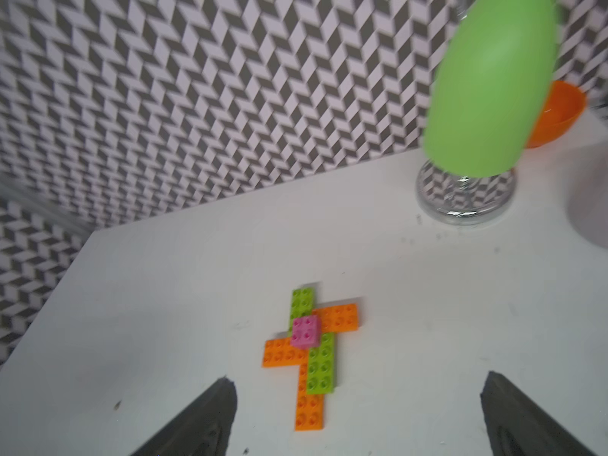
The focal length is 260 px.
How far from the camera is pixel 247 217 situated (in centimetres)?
48.7

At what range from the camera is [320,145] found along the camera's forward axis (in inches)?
19.92

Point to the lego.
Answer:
(308, 342)

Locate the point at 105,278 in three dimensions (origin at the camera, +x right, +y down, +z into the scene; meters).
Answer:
(-0.388, 0.094, 0.550)

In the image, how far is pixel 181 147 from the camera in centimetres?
55.2

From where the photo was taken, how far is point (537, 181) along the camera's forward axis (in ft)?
1.011

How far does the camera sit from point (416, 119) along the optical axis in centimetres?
44.4

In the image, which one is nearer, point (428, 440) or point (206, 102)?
point (428, 440)

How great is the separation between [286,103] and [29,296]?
2.243 ft

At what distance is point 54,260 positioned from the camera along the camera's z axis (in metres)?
0.674

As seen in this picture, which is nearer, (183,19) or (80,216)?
(183,19)

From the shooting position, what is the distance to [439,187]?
13.20 inches

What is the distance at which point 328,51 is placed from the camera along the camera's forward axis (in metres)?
0.390

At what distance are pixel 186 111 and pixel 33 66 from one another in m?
0.216

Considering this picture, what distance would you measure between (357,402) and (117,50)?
0.566 metres

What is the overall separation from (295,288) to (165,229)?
0.350 metres

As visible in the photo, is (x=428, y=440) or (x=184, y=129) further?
(x=184, y=129)

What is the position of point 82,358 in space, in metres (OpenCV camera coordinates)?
(-0.349, 0.195, 0.446)
